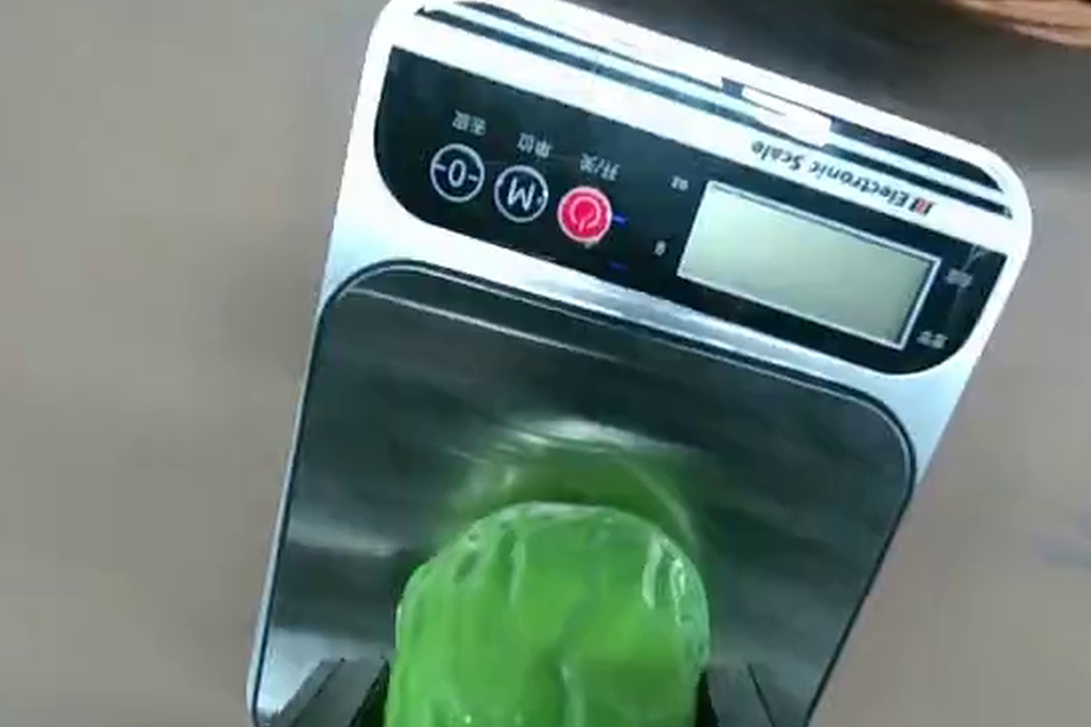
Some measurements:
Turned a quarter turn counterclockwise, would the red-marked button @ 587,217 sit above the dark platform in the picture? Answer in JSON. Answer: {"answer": "no"}
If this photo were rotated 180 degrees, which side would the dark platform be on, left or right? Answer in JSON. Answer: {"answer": "left"}
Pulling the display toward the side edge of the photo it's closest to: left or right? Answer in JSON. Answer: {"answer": "right"}
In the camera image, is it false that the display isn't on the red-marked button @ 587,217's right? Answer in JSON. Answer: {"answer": "yes"}
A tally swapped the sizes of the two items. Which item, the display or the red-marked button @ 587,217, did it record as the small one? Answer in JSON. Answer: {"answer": "the display"}
